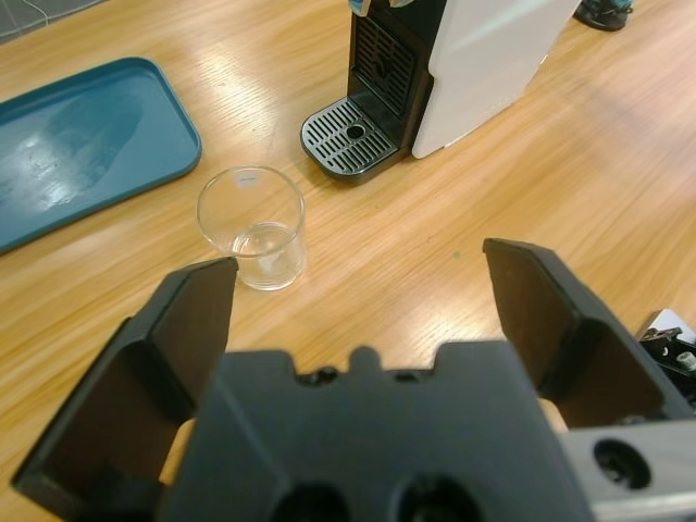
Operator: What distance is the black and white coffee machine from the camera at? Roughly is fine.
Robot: Roughly 25 cm
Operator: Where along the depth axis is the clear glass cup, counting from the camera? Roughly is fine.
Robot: Roughly 31 cm
